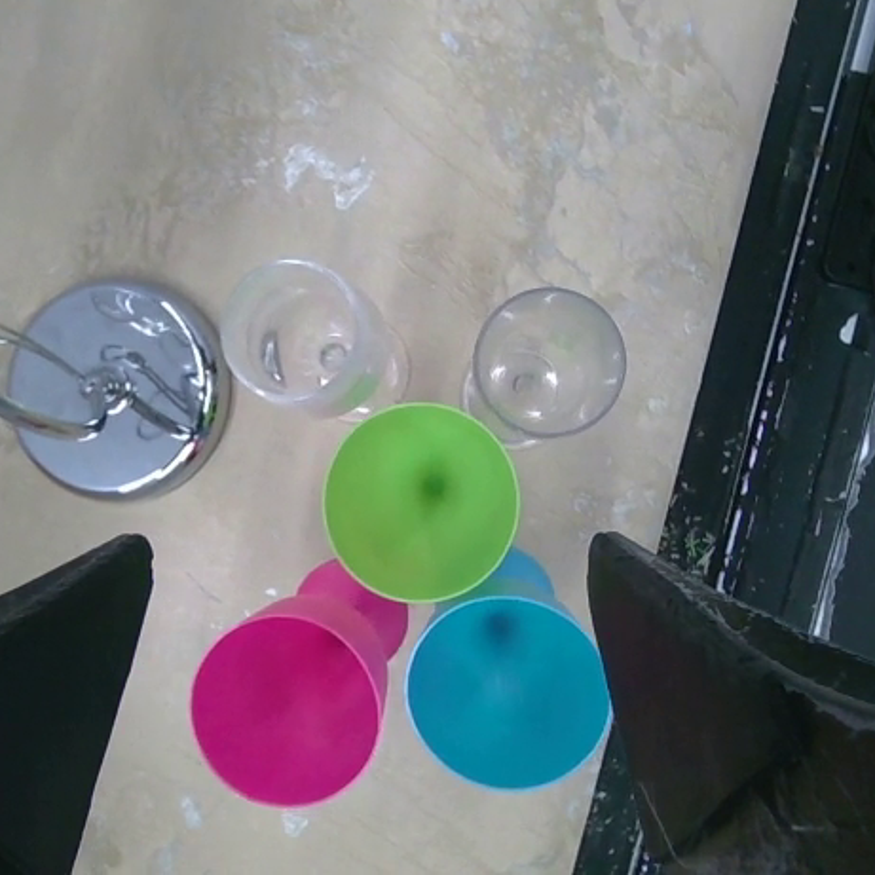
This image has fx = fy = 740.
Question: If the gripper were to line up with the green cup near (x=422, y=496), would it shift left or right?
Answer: Right.

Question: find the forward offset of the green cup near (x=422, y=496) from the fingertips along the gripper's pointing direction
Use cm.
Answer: Around 13 centimeters.

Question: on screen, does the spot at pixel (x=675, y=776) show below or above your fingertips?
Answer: Below.

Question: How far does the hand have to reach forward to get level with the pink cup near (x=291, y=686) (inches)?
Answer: Around 3 inches.

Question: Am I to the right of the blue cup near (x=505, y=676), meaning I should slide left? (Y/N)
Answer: N.

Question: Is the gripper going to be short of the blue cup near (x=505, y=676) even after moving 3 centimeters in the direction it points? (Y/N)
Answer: Y.

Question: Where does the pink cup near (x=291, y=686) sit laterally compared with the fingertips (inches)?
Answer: Left by 2 inches.

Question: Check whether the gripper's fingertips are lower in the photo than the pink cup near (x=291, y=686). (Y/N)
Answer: N.

